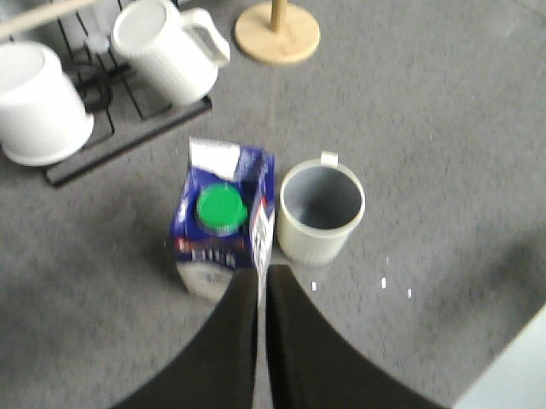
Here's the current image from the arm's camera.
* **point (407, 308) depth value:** 0.442 m.
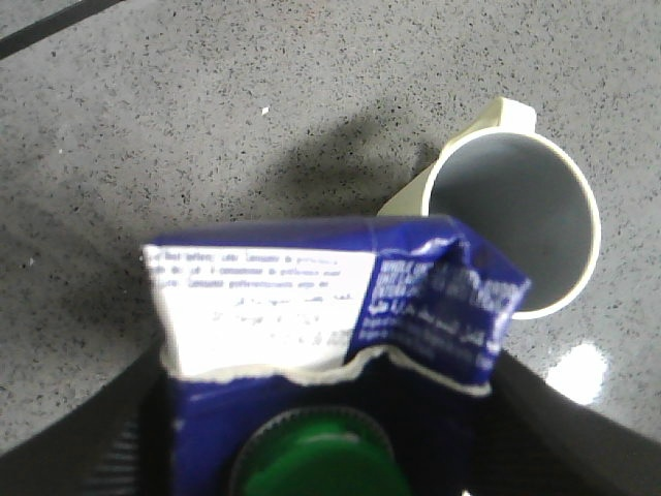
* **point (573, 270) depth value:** 0.223 m.
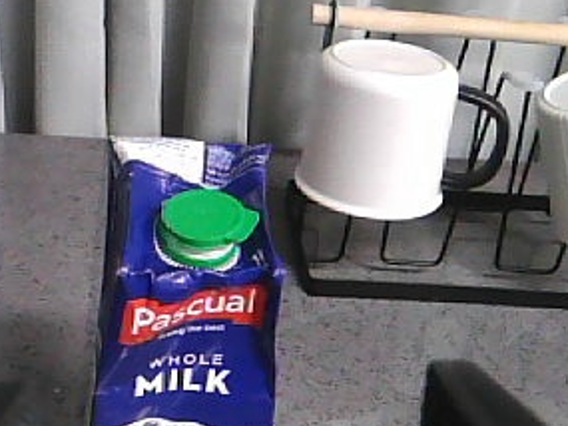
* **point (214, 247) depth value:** 0.349 m.
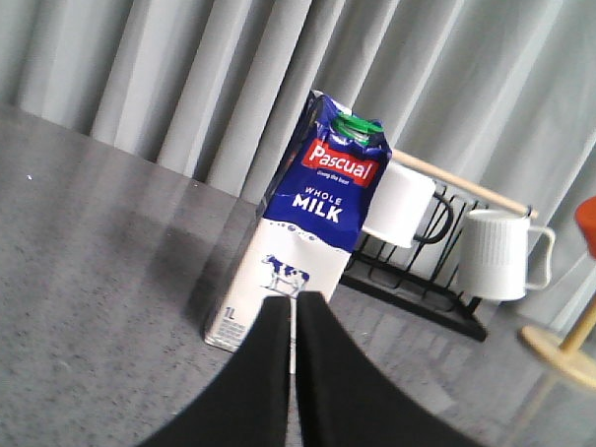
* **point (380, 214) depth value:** 0.571 m.
